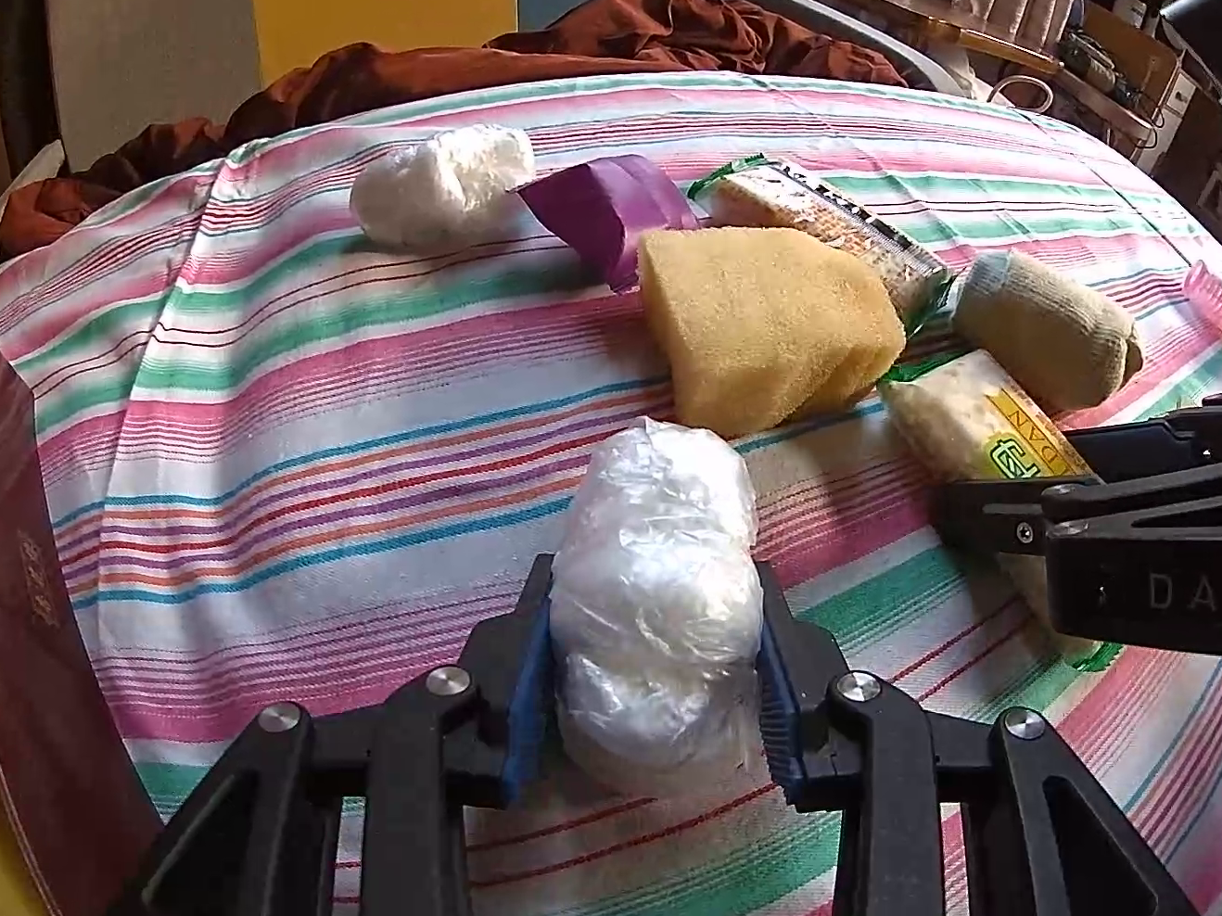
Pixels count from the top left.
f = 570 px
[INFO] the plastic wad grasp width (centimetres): 3.6
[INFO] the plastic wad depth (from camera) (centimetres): 8.7
